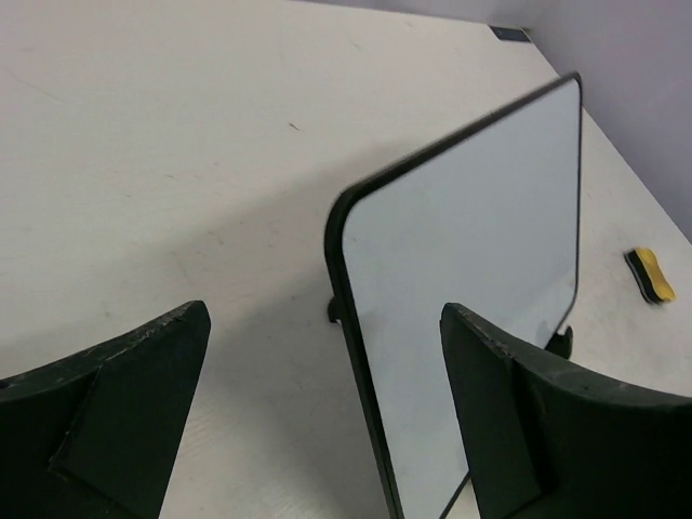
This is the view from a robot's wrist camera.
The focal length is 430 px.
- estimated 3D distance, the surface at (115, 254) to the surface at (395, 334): 18 centimeters.
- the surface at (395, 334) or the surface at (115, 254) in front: The surface at (395, 334).
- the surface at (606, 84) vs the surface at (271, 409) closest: The surface at (271, 409).
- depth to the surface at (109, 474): 9 centimeters.
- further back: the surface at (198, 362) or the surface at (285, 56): The surface at (285, 56).
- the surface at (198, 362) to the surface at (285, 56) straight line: 36 centimeters.
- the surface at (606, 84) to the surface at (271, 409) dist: 79 centimeters.
